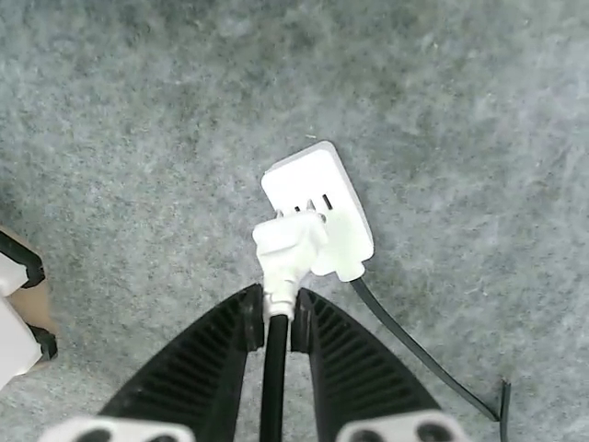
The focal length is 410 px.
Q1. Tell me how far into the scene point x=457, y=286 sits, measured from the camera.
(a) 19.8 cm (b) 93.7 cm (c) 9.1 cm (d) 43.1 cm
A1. a

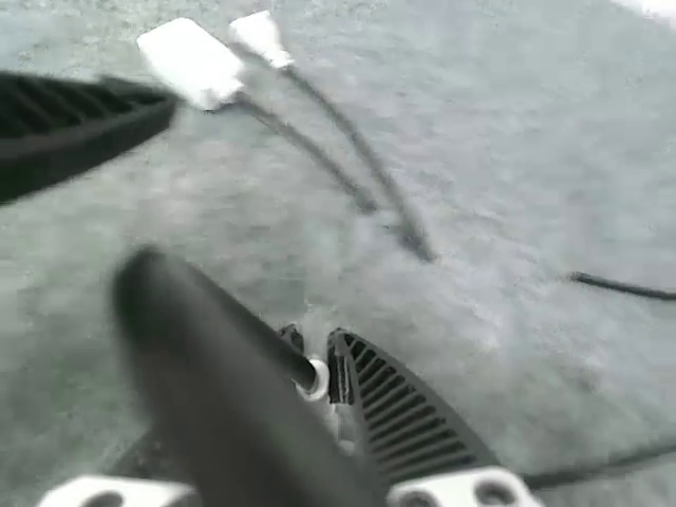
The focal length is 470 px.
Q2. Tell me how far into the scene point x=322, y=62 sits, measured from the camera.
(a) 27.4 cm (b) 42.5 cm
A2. a

